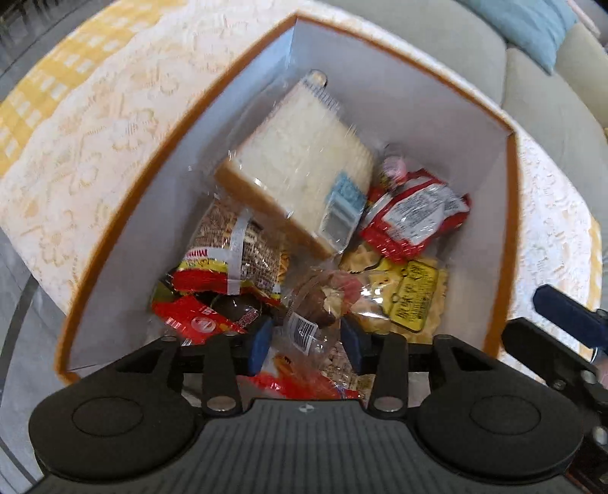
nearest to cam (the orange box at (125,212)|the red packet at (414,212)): the orange box
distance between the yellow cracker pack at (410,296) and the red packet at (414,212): 6.5 cm
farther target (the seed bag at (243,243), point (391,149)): point (391,149)
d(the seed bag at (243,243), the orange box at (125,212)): 8.0 cm
